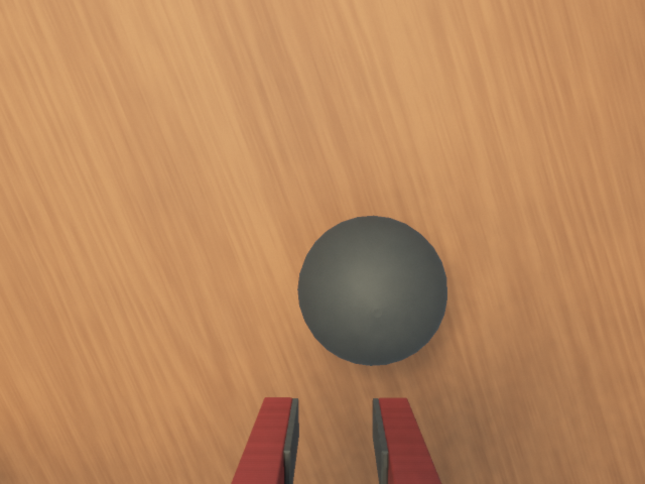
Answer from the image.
For the ball at pixel (372, 290) versus the surface at (154, 459), the deeper object is the surface at (154, 459).
Of the two, the surface at (68, 409) and the surface at (427, 58), the one nearest the camera is the surface at (427, 58).
Between the surface at (625, 450) and the surface at (635, 63), the more distant from the lens is the surface at (625, 450).
